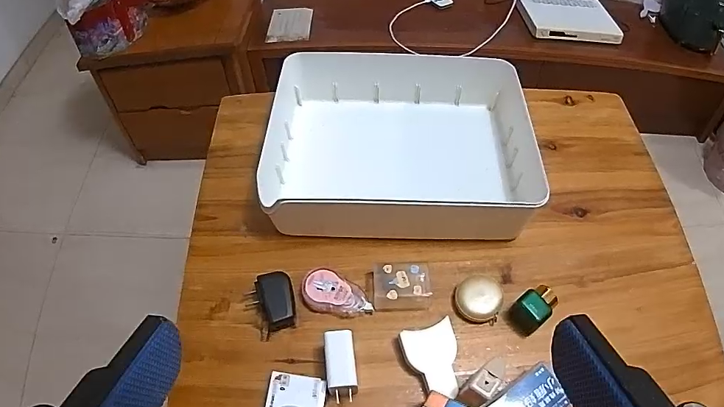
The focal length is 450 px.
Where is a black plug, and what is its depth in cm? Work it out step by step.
Location: (277, 301)
Edge pixels: (269, 272), (283, 328)
Size in pixels = sqrt((283 - 269)^2 + (328 - 272)^2) = 58 px
Actual size: about 5.9 cm
Distance from the camera = focal length * actual size / size in pixels = 450 * 5.9 / 58 = 45.8 cm
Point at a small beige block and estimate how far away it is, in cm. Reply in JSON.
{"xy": [481, 382], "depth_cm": 35.5}
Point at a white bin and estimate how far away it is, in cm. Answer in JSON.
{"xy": [288, 171], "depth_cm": 56.1}
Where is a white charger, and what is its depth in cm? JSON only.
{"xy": [341, 360], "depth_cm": 38.4}
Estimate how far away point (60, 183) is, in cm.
136.3
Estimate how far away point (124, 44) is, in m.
1.027
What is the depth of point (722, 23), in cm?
109.6
